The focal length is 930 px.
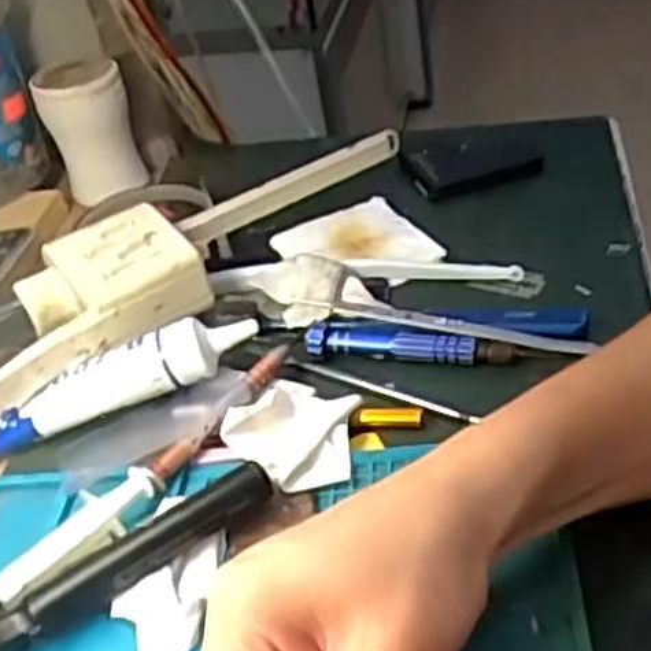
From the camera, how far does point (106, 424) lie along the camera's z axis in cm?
44.6

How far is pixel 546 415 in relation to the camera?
0.300 m

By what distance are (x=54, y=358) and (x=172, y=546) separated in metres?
0.130

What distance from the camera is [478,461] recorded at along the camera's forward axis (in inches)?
11.45

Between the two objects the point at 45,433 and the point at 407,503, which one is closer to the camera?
the point at 407,503

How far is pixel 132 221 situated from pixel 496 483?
0.924 ft

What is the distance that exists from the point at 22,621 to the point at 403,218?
31.1cm

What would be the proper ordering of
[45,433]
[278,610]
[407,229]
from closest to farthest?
[278,610] → [45,433] → [407,229]

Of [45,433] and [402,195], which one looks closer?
[45,433]

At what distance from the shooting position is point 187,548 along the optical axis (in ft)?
1.204

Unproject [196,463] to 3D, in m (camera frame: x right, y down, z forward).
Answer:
(-0.055, 0.061, 0.415)

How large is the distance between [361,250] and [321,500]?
0.188 m

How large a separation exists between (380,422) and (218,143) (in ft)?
1.071

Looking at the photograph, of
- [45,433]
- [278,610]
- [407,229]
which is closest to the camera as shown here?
[278,610]

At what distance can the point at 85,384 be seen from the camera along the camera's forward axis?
1.476ft

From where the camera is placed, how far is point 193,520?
1.202 feet

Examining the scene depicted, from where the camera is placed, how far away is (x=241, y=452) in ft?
1.354

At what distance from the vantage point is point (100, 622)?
1.167 feet

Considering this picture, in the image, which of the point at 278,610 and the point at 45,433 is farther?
the point at 45,433

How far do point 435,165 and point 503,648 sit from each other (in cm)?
34.4

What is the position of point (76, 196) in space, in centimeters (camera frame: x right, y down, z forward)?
(-16.3, -8.5, 64.6)

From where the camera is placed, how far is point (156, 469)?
40.5 cm

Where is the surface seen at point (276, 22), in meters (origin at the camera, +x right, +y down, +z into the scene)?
(-0.061, -0.392, 1.234)
